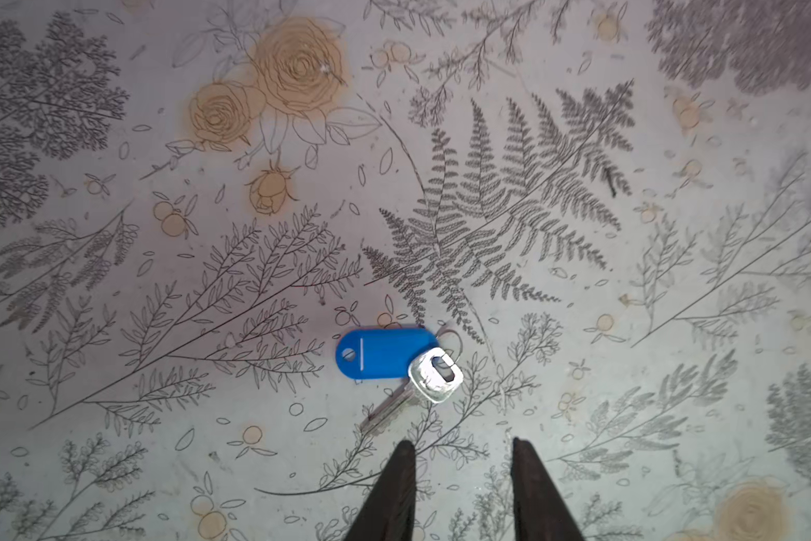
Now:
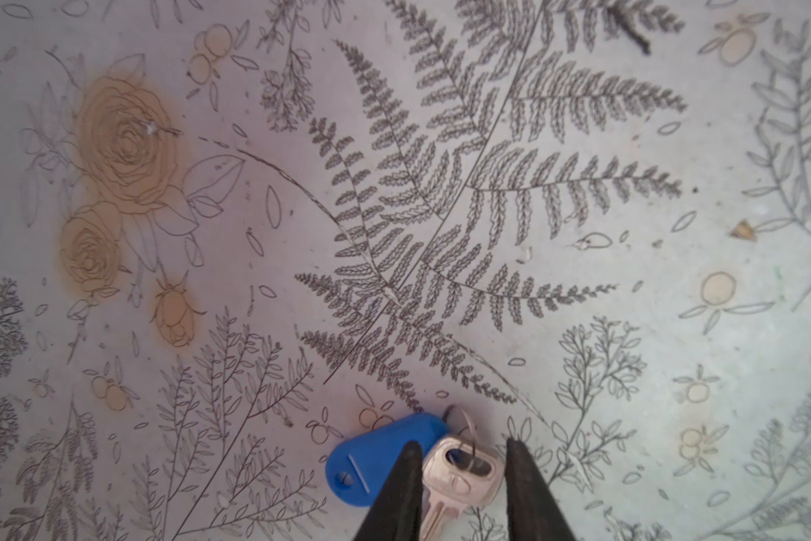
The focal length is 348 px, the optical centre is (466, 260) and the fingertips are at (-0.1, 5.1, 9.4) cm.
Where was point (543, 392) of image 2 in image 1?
[501, 344]
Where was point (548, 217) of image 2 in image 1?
[542, 249]
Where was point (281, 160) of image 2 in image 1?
[406, 138]
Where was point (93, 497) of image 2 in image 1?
[90, 296]
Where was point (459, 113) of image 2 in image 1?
[520, 173]
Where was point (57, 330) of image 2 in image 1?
[148, 151]
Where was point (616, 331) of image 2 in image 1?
[552, 324]
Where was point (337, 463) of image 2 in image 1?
[347, 343]
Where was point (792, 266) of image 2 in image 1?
[638, 325]
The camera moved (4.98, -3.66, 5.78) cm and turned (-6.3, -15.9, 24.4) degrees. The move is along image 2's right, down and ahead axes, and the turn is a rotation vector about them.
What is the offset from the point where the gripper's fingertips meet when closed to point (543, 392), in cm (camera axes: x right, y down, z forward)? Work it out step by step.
In image 1: (501, 344)
Lens distortion: small
Without the rotation = (501, 344) rotated by (6.3, 15.9, -24.4) degrees = (626, 266)
Shift in y = 266 - 392 = -126 px
Pixels from centre = 266 - 260 = 6 px
Depth = (focal length · move down - pixels from centre · move ahead) / shift = (348 · (-3.66) - 6 · 5.78) / (-126) = (-1273.68 - 34.68) / (-126) = -1308.36 / (-126) = 10.4 cm
Right of the camera ≈ 2.3 cm
Down from the camera ≈ 3.6 cm
From the fingertips = (right, down, depth) - fingertips = (2.3, 3.6, 10.4) - (-0.1, 5.1, 9.4) = (2.4, -1.5, 1.0) cm
Is that point where the fingertips would close? maybe
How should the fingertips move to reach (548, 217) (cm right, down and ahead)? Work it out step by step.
In image 1: (542, 249)
Lens distortion: small
Without the rotation = (542, 249) rotated by (6.3, 15.9, -24.4) degrees = (630, 152)
Shift in x = 630 - 548 = 82 px
Pixels from centre = 630 - 466 = 164 px
Depth = (focal length · move right - pixels from centre · move ahead) / shift = (348 · 4.98 - 164 · 5.78) / 82 = (1733.04 - 947.92) / 82 = 785.12 / 82 = 9.6 cm
Right of the camera = (x - centre x) · depth / focal length = (548 - 466) · 9.6 / 348 = 2.3 cm
Down from the camera = (y - centre y) · depth / focal length = (217 - 260) · 9.6 / 348 = -1.2 cm
From the fingertips = (right, down, depth) - fingertips = (2.3, -1.2, 9.6) - (-0.1, 5.1, 9.4) = (2.4, -6.3, 0.2) cm
Is that point where the fingertips would close? no
